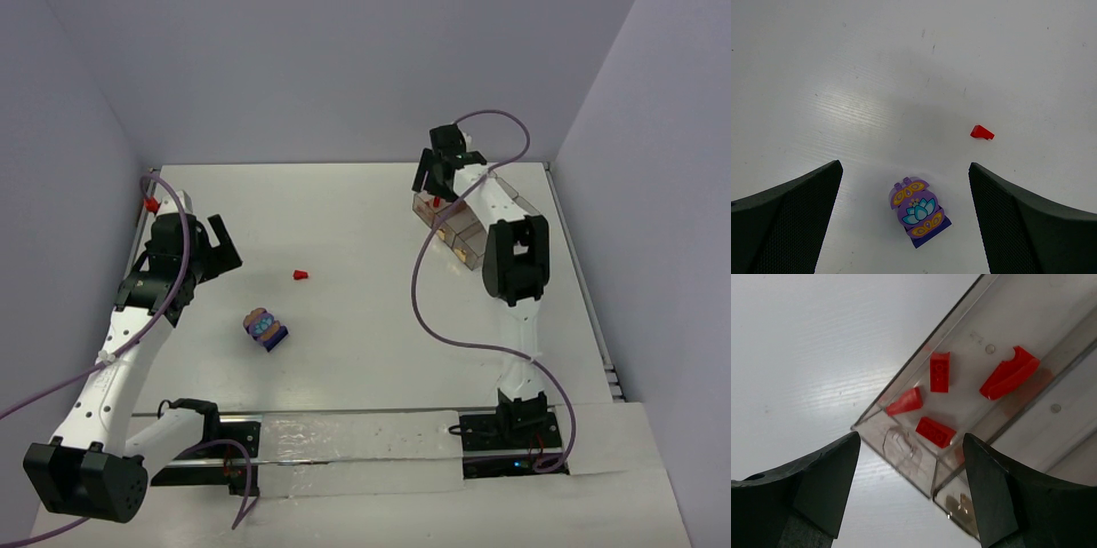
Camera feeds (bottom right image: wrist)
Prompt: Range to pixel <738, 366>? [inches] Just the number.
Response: 9.2

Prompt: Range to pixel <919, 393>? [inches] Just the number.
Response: 8.1

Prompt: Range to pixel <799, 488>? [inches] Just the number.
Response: 3.0

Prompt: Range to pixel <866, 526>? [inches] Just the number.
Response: 10.1

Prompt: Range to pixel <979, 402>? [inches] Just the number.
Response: 8.1

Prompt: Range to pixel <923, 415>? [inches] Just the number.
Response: 8.5

